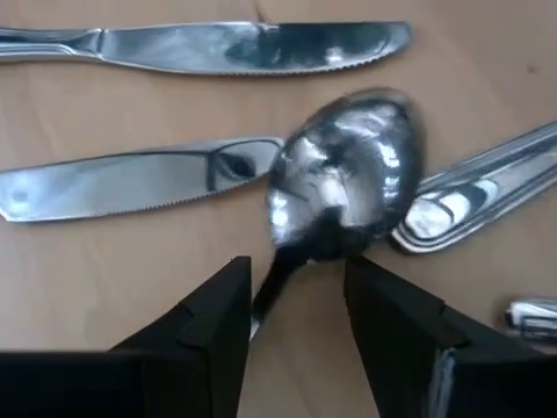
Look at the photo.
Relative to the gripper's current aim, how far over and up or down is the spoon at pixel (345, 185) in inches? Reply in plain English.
You point straight at the spoon at pixel (345, 185) after moving 0.4 inches right and 1.0 inches up.
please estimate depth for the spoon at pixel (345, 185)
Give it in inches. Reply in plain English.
From the lens, the spoon at pixel (345, 185) is about 3.9 inches away.
